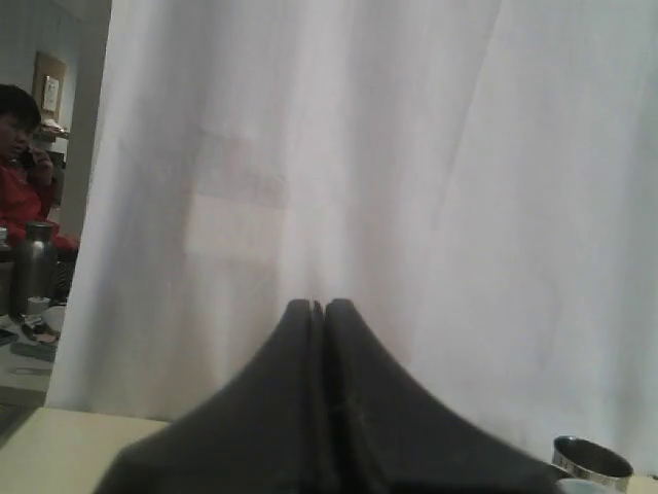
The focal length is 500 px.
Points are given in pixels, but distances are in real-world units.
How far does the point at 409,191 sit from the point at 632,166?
0.300m

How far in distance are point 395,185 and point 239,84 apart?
0.740 feet

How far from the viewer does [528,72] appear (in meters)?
0.636

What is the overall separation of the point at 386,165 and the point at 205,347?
0.321 m

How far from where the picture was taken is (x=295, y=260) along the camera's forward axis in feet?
2.066

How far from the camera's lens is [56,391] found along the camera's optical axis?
2.076 ft

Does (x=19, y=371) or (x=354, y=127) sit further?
(x=19, y=371)

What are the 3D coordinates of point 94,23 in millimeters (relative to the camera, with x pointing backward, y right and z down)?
(-2807, -1278, -1098)

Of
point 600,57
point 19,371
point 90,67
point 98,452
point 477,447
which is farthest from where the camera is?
point 90,67

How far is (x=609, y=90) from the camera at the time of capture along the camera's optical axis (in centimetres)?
65.2

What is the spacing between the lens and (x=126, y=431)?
0.609 metres

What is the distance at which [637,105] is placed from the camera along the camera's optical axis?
0.660 metres

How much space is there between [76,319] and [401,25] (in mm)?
532

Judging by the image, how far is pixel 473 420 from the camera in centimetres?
67.2

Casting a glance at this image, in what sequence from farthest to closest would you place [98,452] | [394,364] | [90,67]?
[90,67] → [98,452] → [394,364]

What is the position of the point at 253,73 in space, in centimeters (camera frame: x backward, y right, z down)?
(-60.6, -8.8, -17.9)

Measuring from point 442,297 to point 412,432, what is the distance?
23.90 inches

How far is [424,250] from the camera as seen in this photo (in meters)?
0.644

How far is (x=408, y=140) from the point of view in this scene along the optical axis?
2.059ft

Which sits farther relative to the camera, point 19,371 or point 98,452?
point 19,371

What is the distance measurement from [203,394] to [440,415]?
2.060 feet

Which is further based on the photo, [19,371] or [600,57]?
[19,371]

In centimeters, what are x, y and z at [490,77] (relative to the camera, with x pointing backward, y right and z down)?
(-63.2, 20.3, -18.1)
